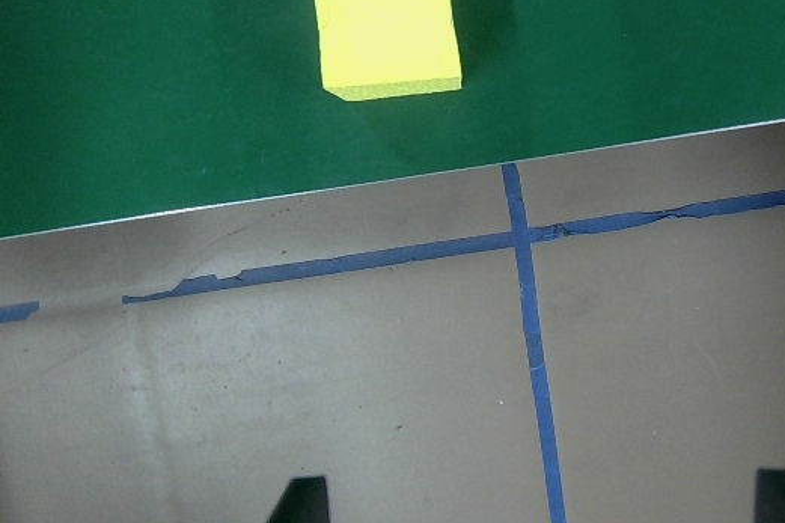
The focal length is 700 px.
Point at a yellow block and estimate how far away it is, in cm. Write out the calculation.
Position in the image: (383, 2)
Opposite edges: (319, 23), (450, 7)
Apparent size = √((450 − 319)² + (23 − 7)²) = 132 px
Real size ≈ 6.0 cm
Depth = focal length × real size ÷ apparent size = 700 × 6.0 ÷ 132 = 31.8 cm
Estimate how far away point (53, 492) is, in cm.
45.0
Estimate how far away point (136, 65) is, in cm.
35.7
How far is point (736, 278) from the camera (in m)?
0.449
